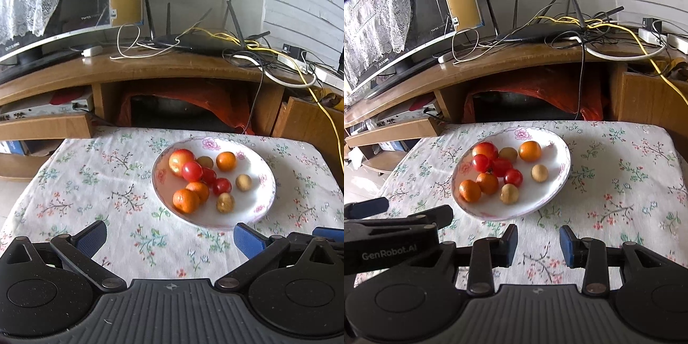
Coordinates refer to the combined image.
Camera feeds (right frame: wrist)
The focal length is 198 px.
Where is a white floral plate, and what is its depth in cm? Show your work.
Pixel: (552, 164)
Opposite edges: (450, 189), (571, 157)
Apparent size = sqrt((571 - 450)**2 + (189 - 157)**2) = 125 px
Physical size ~ 17.8 cm
Distance = focal length * physical size / apparent size = 198 * 17.8 / 125 = 28.2 cm
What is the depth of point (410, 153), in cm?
40.7
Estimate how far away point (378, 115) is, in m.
0.491
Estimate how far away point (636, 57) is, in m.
0.257
